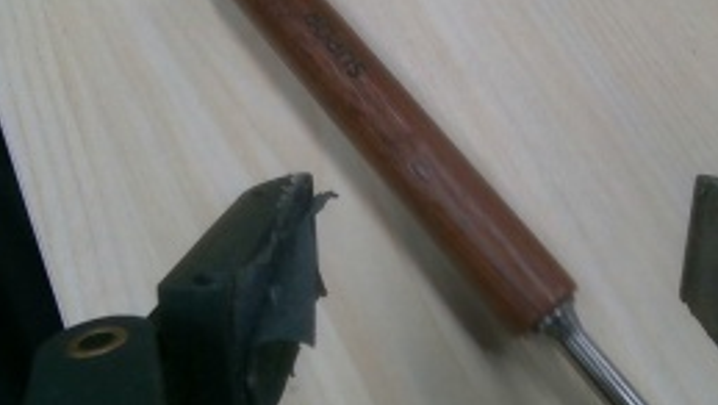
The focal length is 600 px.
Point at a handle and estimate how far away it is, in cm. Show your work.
Pixel: (478, 228)
Edges: (358, 146), (411, 101)
Apparent size = sqrt((411 - 358)^2 + (146 - 101)^2) = 70 px
Actual size ≈ 1.6 cm
Depth = focal length * actual size / apparent size = 600 * 1.6 / 70 = 13.7 cm
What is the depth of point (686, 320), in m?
0.139
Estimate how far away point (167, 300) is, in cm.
6.4
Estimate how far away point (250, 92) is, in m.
0.154
